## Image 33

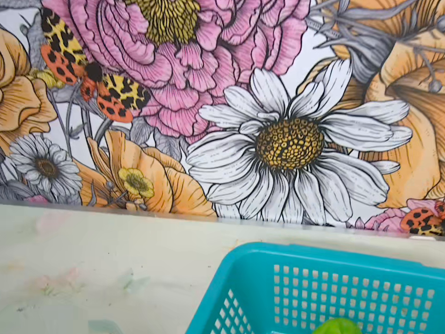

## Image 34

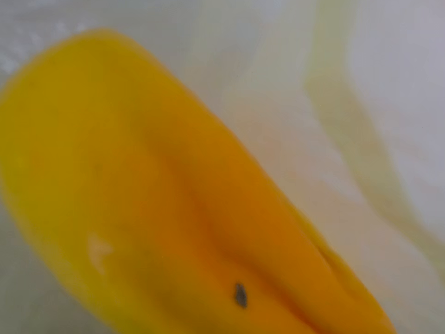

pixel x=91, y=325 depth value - 9.3 centimeters
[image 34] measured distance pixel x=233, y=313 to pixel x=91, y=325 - 4.1 centimeters
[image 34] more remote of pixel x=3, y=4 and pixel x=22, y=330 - pixel x=3, y=4
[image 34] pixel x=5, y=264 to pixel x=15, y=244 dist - 0.5 centimeters
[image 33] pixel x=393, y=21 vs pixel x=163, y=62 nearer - pixel x=393, y=21
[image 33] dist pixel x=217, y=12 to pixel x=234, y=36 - 2.9 centimeters
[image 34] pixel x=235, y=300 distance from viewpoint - 7.9 centimeters
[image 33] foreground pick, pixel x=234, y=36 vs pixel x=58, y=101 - pixel x=234, y=36
